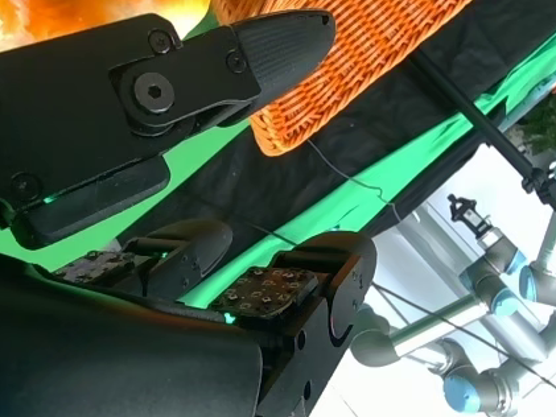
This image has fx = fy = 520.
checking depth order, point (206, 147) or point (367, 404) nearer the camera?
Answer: Point (206, 147) is closer.
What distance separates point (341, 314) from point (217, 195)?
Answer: About 70.6 cm apart.
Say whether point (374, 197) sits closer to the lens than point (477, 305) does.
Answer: Yes
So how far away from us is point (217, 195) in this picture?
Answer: 81.6 cm or so.
